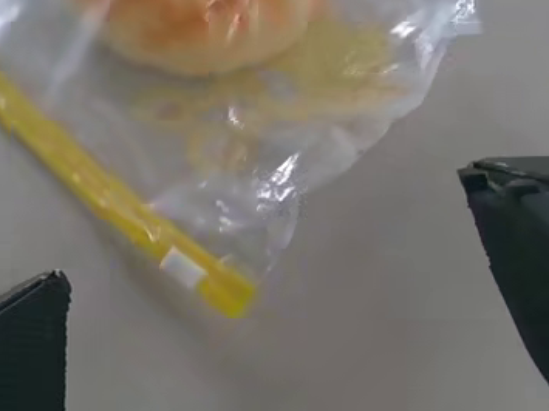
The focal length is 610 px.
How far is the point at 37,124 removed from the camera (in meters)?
0.170

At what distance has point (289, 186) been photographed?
0.168 m

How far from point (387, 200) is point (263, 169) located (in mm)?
34

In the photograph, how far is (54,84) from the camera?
0.176 meters

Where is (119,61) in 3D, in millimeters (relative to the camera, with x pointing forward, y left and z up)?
(177, 46, 43)

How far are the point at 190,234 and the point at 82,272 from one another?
0.030 metres

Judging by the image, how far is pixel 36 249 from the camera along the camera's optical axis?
15.5cm

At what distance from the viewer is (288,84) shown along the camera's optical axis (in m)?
0.181

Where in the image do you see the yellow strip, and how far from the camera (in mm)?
[48,142], 168 mm

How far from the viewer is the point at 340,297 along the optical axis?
157 millimetres

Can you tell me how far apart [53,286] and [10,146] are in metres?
0.084

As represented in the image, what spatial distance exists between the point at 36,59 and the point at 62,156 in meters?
0.036

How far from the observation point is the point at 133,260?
0.158 metres

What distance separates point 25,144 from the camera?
16.8 cm

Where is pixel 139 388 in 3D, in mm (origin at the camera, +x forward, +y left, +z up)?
(143, 32, -44)
